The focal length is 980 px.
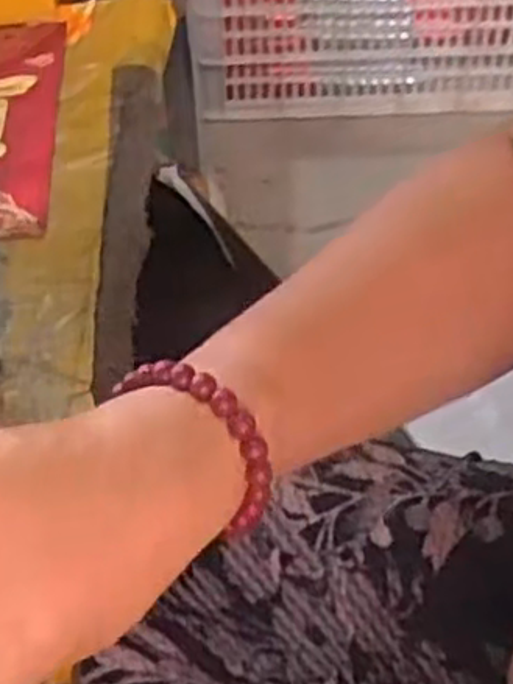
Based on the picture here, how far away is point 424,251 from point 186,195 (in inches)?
22.99

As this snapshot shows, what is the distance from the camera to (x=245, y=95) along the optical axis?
1.363 metres

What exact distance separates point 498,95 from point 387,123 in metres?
0.157

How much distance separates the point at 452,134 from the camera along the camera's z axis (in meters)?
1.394

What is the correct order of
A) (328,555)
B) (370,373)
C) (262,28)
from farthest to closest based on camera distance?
(262,28)
(328,555)
(370,373)

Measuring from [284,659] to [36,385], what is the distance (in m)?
0.189

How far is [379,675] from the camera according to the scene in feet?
1.541

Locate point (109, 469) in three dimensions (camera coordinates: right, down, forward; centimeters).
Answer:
(-3.9, 3.3, 26.0)

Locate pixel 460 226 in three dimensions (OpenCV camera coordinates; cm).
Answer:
(7.5, -4.3, 36.9)

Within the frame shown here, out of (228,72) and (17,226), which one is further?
(228,72)

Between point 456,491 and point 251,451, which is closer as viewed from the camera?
point 251,451

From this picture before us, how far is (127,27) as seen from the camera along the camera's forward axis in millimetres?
522

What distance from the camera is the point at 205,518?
0.277 m

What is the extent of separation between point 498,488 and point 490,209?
196mm

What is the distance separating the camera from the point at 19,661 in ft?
0.796

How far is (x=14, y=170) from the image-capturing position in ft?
1.477

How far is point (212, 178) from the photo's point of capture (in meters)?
1.286

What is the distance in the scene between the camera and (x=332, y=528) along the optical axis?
0.481m

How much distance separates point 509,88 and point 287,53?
314mm

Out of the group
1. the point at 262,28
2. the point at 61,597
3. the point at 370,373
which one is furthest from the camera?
the point at 262,28

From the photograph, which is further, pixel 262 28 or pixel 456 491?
pixel 262 28

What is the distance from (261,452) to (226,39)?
1085 mm

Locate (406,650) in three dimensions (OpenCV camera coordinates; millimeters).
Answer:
(67, 139, 471)
